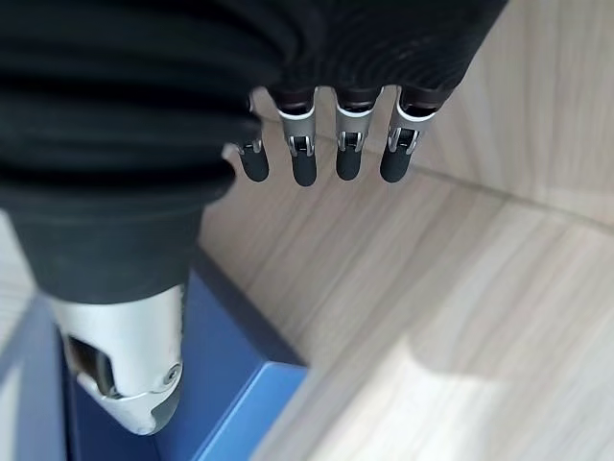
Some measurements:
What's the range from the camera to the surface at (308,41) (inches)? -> 2.3 in from the camera.
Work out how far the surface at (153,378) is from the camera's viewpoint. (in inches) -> It's 2.8 in away.
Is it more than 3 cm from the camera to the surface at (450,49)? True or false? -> true
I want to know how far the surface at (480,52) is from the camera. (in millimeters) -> About 94 mm from the camera.
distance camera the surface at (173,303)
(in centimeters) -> The depth is 6.4 cm.
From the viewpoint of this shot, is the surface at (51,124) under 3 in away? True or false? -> true
